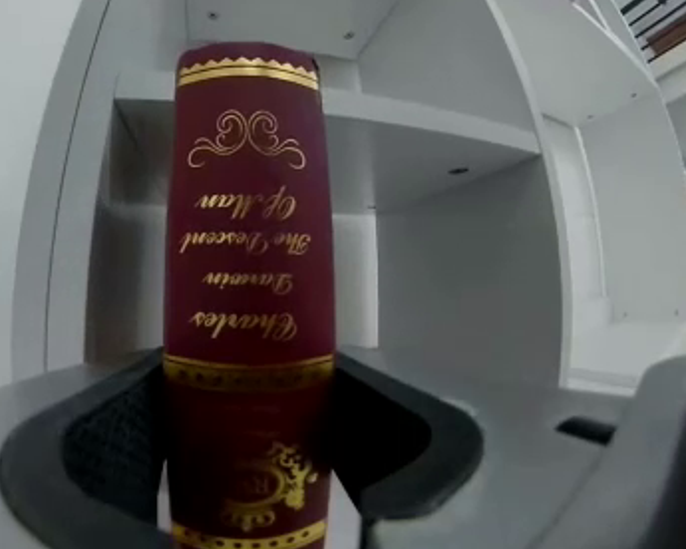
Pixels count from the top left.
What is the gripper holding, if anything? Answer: A dark red book
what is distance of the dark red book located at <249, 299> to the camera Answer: 86 millimetres
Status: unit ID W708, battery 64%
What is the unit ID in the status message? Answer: The unit ID is W708.
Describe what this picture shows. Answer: A gripper with black fingers holds a dark red book with upside-down gold lettering in front of empty white shelves.
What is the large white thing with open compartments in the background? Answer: It is a shelving unit.
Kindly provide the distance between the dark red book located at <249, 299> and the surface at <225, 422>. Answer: 42 millimetres
